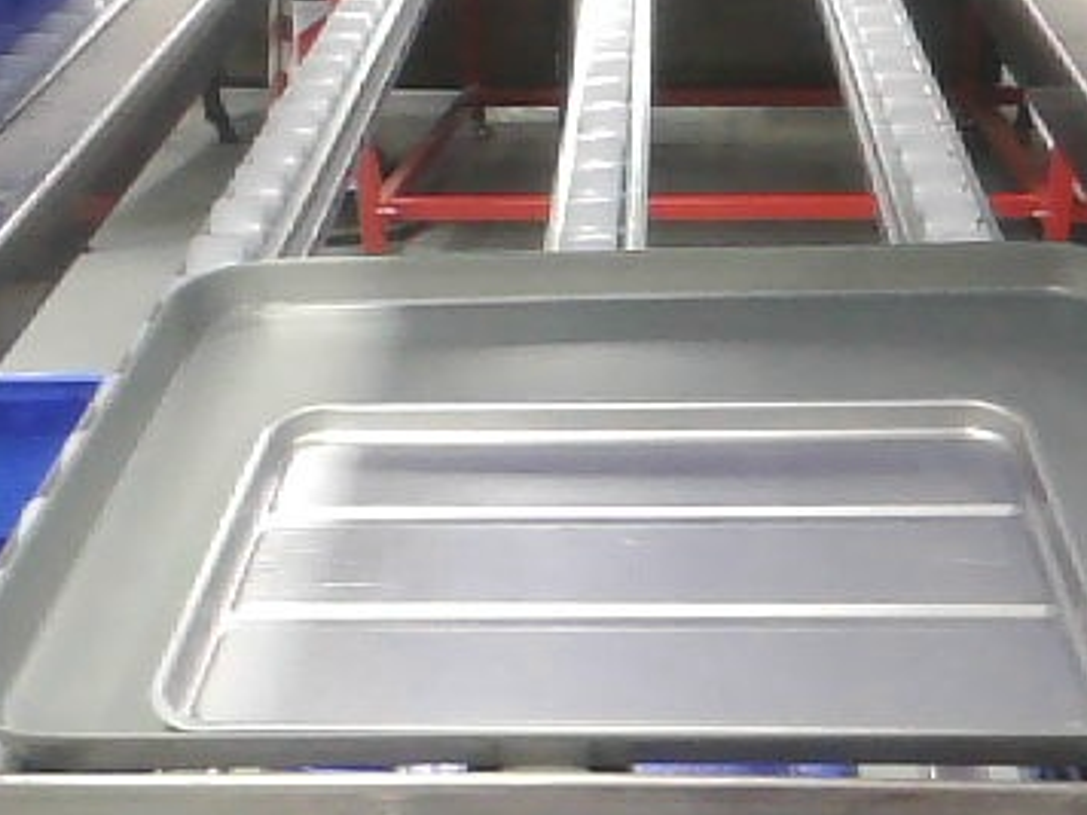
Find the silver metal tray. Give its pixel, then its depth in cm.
(422, 505), 44.0 cm
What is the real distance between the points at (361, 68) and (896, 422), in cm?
46.1
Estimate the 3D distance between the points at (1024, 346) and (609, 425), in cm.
15.0
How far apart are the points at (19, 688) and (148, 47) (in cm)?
45.5
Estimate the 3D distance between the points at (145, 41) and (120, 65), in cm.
3.8
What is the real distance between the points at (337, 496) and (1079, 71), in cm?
43.2
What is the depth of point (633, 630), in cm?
39.3
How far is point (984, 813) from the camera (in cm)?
32.3
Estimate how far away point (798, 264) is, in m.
0.549
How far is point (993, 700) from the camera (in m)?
0.366
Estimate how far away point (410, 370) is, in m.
0.515
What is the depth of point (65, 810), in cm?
32.7
